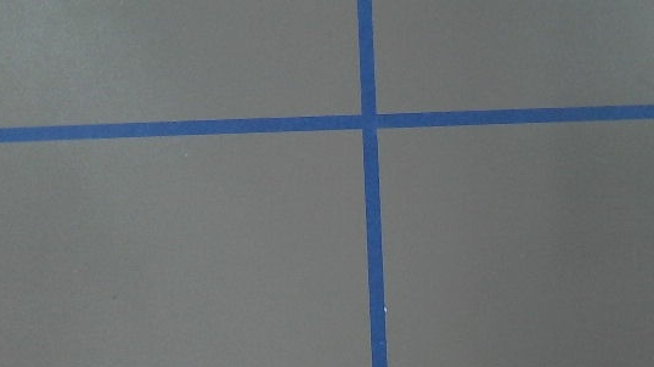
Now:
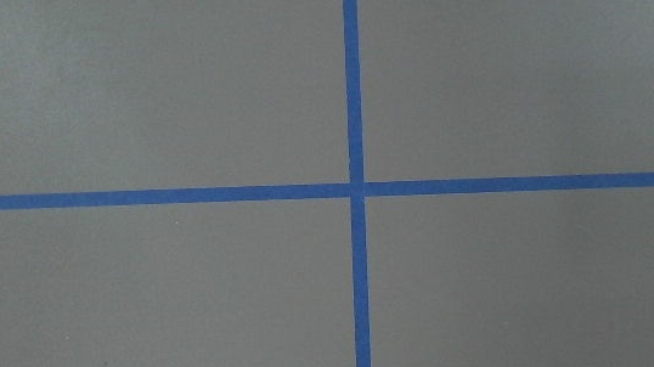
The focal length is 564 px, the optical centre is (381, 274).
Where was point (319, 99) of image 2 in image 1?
[329, 30]
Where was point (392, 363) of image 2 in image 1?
[404, 296]
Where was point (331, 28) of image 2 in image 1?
out of view
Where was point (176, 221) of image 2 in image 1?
[186, 154]
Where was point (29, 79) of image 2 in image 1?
[35, 10]
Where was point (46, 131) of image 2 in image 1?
[53, 63]
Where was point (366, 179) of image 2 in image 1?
[378, 111]
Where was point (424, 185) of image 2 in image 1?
[436, 117]
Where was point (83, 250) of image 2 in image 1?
[91, 183]
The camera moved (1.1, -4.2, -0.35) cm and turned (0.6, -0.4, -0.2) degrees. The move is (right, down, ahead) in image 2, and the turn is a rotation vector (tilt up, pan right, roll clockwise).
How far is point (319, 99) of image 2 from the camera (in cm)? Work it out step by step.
Match in image 1: (329, 30)
Lens distortion: small
Corrected for the turn = (329, 30) rotated by (-0.6, 0.4, 0.2) degrees = (334, 37)
Shift in y = 37 - 99 = -62 px
Pixels from centre = 37 - 274 = -237 px
Depth = (focal length * move down - pixels from centre * move ahead) / shift = (564 * (-4.2) - (-237) * (-0.35)) / (-62) = (-2368.8 - 82.95) / (-62) = -2451.75 / (-62) = 39.5 cm
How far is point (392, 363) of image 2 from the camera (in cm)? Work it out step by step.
Match in image 1: (404, 296)
Lens distortion: small
Corrected for the turn = (404, 296) rotated by (-0.6, 0.4, 0.2) degrees = (408, 302)
Shift in y = 302 - 363 = -61 px
Pixels from centre = 302 - 274 = 28 px
Depth = (focal length * move down - pixels from centre * move ahead) / shift = (564 * (-4.2) - 28 * (-0.35)) / (-61) = (-2368.8 - (-9.8)) / (-61) = -2359 / (-61) = 38.7 cm
